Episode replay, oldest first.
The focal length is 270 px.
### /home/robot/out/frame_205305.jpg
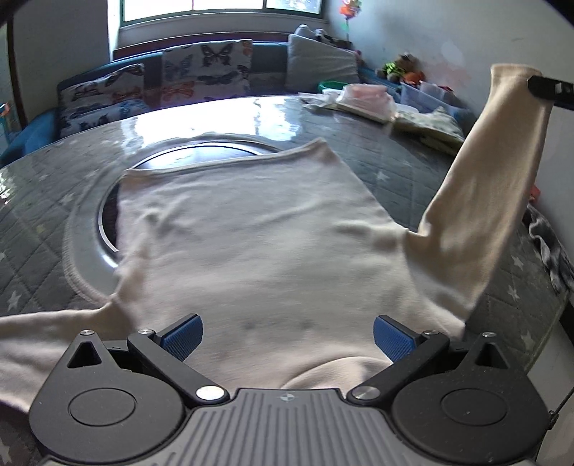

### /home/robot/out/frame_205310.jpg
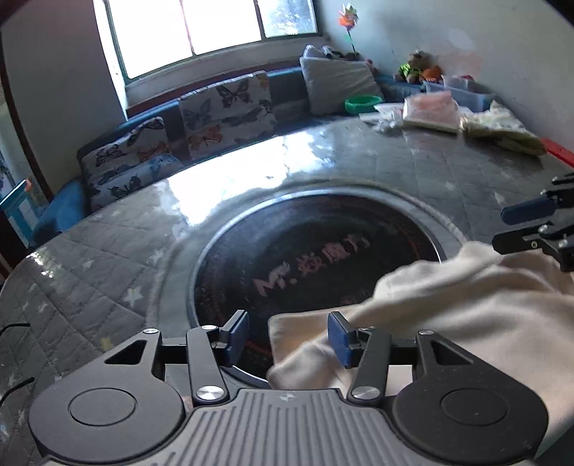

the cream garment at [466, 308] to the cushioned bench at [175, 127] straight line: 1793 mm
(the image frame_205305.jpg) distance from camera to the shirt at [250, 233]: 248 mm
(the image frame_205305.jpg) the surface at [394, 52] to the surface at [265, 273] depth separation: 1374 mm
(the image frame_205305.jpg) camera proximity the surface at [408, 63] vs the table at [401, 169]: the table at [401, 169]
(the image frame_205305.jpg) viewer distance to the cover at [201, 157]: 343 mm
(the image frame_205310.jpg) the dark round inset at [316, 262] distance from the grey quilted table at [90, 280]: 277 mm
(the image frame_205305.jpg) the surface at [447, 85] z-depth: 1332 mm
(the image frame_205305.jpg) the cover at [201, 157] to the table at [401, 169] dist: 302 mm
